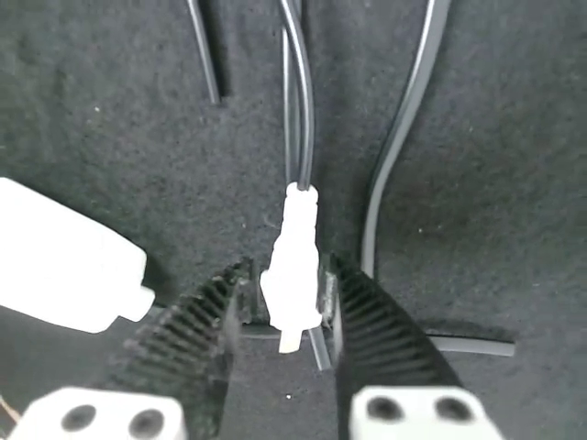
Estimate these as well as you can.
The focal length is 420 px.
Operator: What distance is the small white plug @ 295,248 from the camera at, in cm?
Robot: 11.6 cm
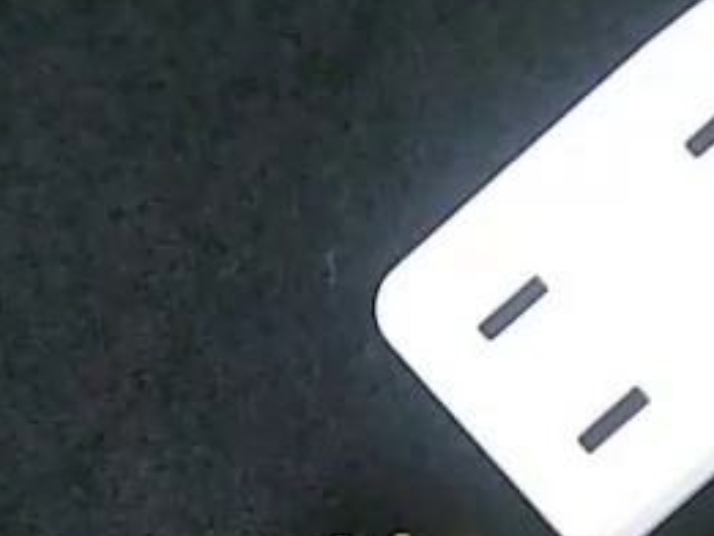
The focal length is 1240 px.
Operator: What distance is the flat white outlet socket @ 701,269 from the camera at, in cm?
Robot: 9.6 cm
